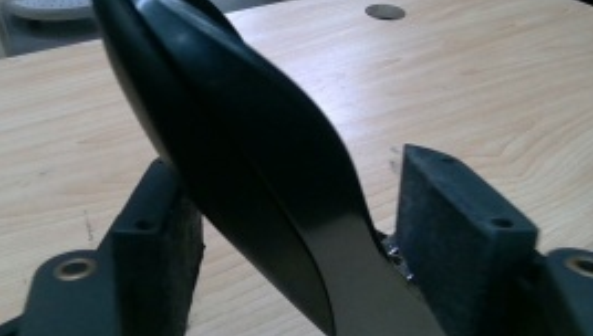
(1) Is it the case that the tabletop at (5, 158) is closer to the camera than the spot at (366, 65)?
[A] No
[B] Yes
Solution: B
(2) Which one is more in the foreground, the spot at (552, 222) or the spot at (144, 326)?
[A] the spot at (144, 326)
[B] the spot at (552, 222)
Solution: A
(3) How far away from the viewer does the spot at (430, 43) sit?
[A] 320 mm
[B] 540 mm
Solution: B
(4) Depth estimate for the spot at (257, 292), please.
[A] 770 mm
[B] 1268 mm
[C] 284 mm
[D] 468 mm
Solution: C
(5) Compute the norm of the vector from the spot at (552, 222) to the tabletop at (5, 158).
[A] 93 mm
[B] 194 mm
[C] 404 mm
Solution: C
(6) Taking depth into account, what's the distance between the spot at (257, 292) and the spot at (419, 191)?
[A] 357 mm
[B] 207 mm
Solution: B
